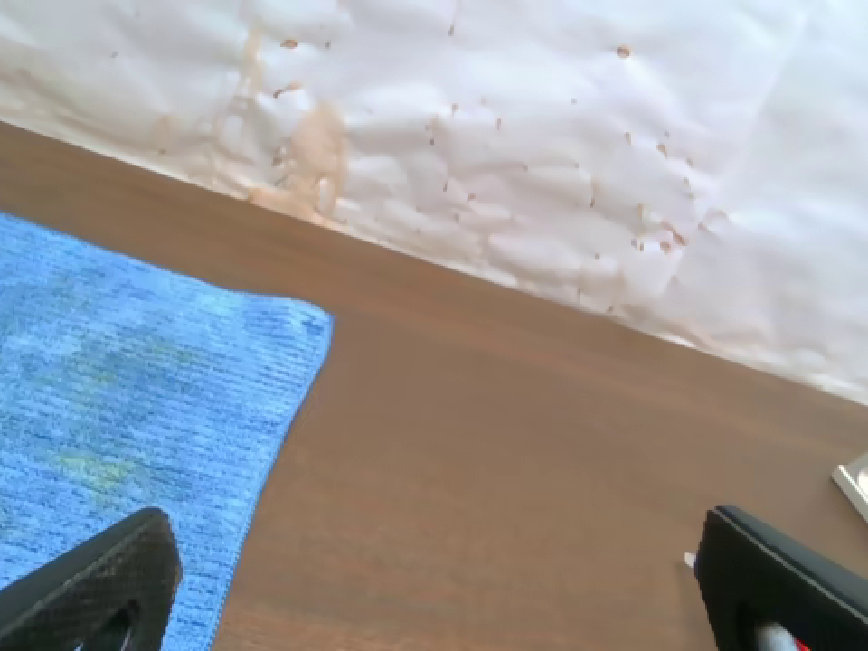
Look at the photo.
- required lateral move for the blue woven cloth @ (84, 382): left
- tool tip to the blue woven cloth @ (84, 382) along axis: 19 centimetres
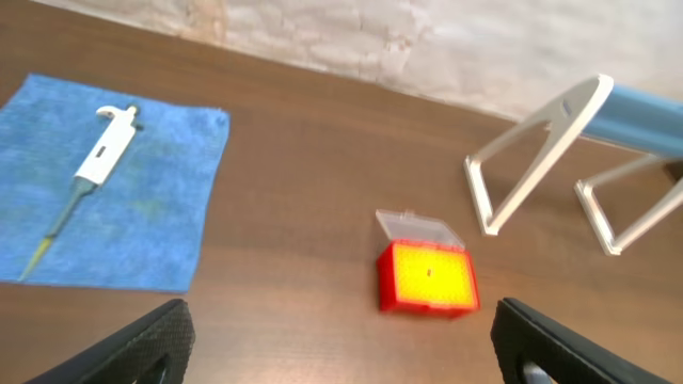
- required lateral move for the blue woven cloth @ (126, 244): left
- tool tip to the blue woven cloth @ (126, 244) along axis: 26 centimetres
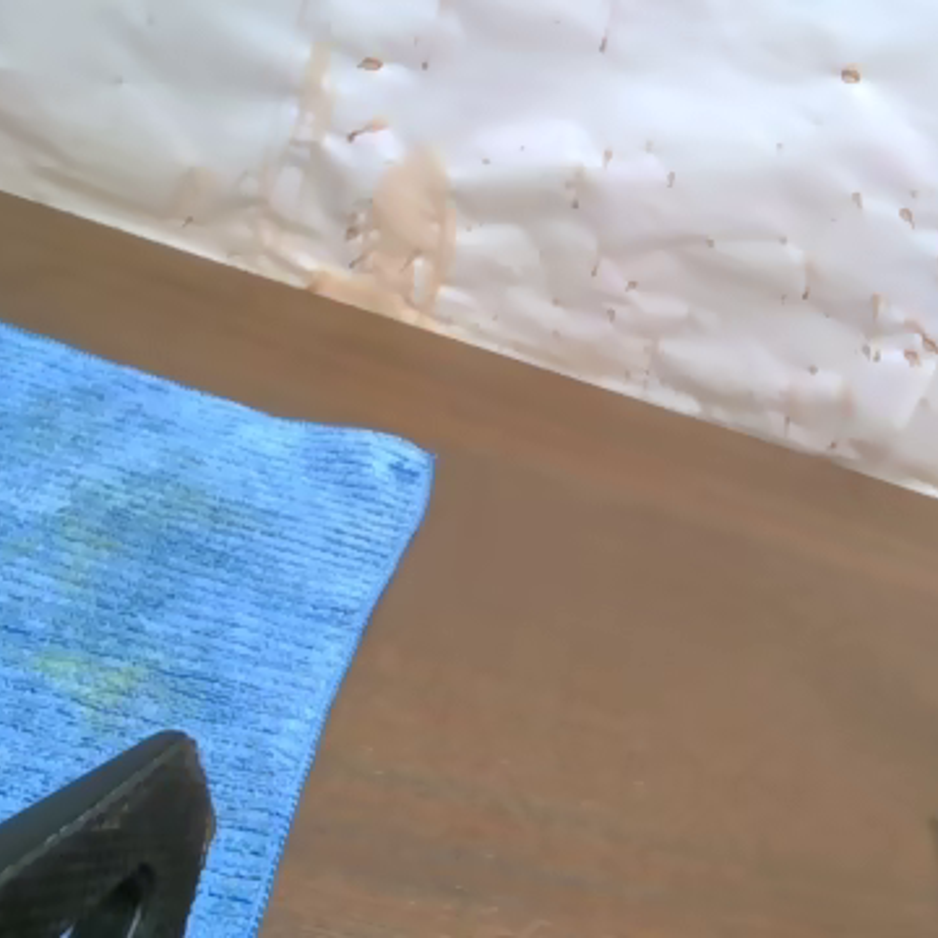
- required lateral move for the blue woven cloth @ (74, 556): left
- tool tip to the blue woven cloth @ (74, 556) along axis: 19 centimetres
